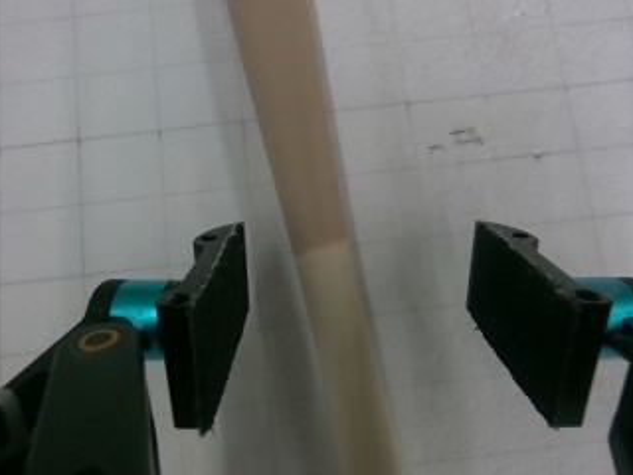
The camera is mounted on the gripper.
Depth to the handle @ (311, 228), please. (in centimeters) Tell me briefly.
From where the picture was taken, the handle @ (311, 228) is about 11.2 centimeters away.
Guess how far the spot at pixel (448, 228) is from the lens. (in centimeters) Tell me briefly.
Looking through the camera, the spot at pixel (448, 228) is about 12.0 centimeters away.
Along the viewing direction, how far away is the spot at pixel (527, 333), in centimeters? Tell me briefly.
From the viewpoint of this photo, the spot at pixel (527, 333) is 7.7 centimeters away.
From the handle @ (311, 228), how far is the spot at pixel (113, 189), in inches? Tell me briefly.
The 3D distance between the handle @ (311, 228) and the spot at pixel (113, 189) comes to 2.3 inches.
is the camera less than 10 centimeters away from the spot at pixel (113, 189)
No.
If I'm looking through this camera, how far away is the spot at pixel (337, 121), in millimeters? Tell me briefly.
The z-distance from the camera to the spot at pixel (337, 121) is 125 millimeters.
